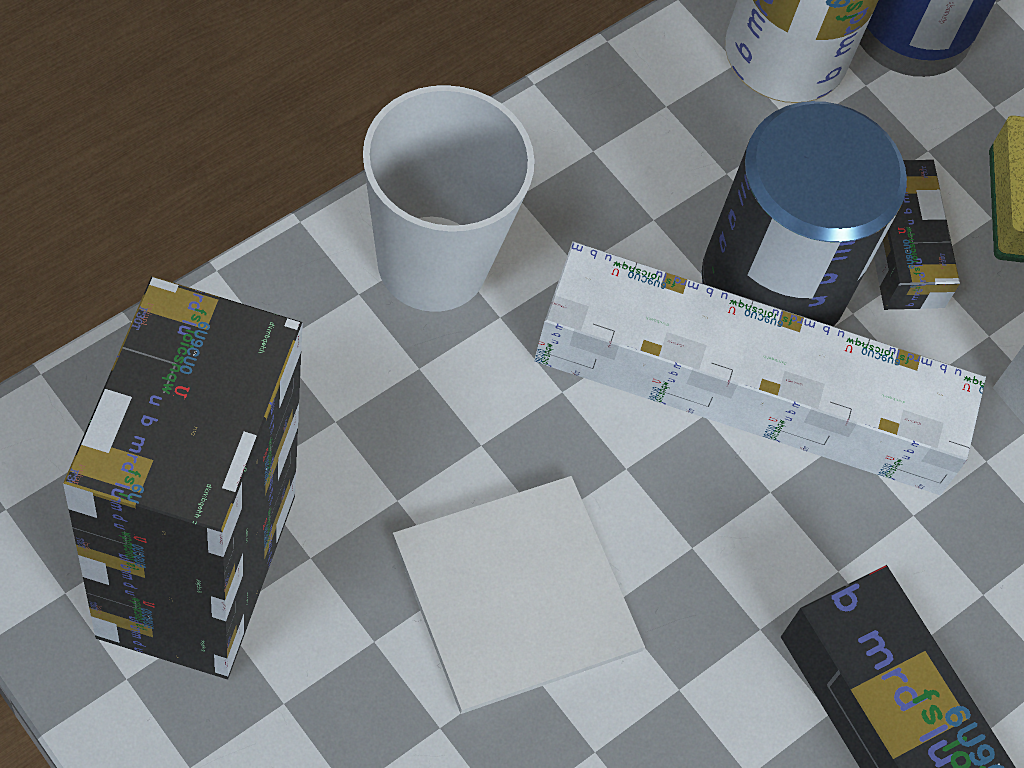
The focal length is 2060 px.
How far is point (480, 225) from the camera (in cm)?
90.4
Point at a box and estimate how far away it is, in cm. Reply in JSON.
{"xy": [761, 369], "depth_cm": 94.9}
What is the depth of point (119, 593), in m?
0.838
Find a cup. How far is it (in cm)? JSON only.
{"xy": [443, 182], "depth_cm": 98.8}
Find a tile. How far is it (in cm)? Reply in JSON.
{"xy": [517, 594], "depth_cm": 92.6}
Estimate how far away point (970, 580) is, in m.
0.960
